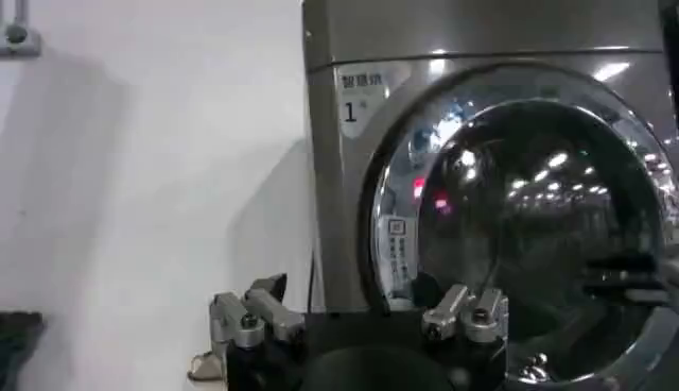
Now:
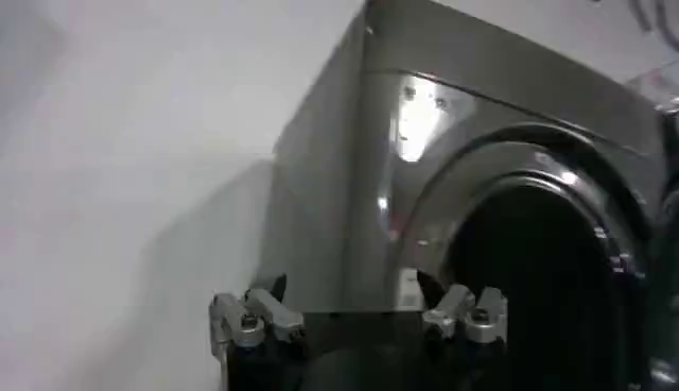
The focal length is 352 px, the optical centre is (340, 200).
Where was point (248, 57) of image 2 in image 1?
[260, 53]
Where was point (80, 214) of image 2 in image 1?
[172, 220]
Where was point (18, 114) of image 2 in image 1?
[113, 159]
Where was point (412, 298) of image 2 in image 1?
[376, 243]
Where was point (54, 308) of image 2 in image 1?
[177, 289]
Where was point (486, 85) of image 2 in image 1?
[420, 44]
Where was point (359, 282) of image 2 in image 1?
[334, 239]
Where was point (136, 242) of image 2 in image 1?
[215, 232]
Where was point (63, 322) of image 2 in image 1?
[185, 298]
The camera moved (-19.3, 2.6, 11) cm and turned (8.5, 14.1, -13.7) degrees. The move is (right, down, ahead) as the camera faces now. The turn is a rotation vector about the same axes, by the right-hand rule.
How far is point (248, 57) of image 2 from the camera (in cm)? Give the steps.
Match in image 1: (260, 53)
Lens distortion: small
Corrected for the turn = (260, 53) rotated by (-8.5, -14.1, 13.7) degrees = (203, 77)
Shift in x = 203 − 248 = -45 px
Pixels from centre = 203 − 340 = -137 px
Depth = (focal length × move right − pixels from centre × move ahead) / shift = (352 × (-19.3) − (-137) × 11) / (-45) = (-6793.6 − (-1507)) / (-45) = -5286.6 / (-45) = 117.5 cm
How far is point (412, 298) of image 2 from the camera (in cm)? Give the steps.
Match in image 1: (376, 243)
Lens distortion: small
Corrected for the turn = (376, 243) rotated by (-8.5, -14.1, 13.7) degrees = (271, 295)
Shift in x = 271 − 412 = -141 px
Pixels from centre = 271 − 340 = -69 px
Depth = (focal length × move right − pixels from centre × move ahead) / shift = (352 × (-19.3) − (-69) × 11) / (-141) = (-6793.6 − (-759)) / (-141) = -6034.6 / (-141) = 42.8 cm
